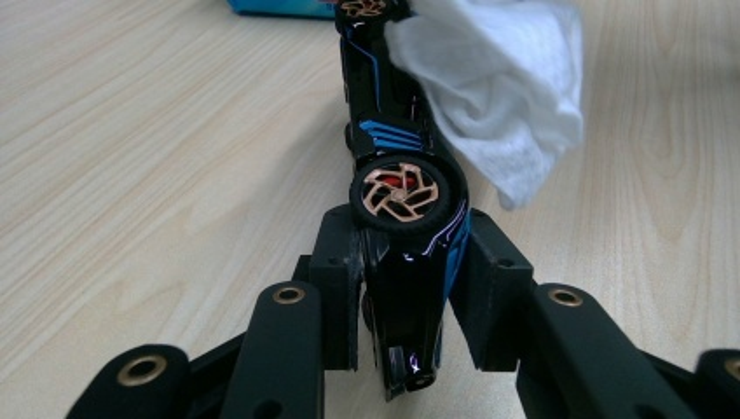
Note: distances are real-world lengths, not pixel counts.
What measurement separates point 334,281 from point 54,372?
11.4 centimetres

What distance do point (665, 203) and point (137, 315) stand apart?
21.7cm

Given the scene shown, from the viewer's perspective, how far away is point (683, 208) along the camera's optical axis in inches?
6.36

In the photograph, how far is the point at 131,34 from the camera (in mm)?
255

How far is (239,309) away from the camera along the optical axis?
5.31 inches

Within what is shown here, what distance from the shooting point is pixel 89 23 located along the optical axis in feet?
0.869

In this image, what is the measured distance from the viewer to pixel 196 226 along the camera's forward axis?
0.157 metres

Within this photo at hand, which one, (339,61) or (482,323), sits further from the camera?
(339,61)

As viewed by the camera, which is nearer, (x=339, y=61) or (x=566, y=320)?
(x=566, y=320)

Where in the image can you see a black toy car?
(402,157)

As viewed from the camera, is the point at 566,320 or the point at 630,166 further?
the point at 630,166

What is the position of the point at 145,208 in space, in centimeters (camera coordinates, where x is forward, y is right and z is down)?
(16.3, -9.7, -0.1)

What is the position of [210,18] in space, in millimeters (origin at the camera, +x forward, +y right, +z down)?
(269, -114, -137)

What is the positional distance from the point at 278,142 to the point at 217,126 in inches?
1.41

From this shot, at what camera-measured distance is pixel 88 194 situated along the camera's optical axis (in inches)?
6.61

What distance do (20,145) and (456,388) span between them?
0.231 metres

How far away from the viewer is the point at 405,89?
4.38 inches

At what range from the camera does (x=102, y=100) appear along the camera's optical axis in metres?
0.210

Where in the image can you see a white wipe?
(498, 86)
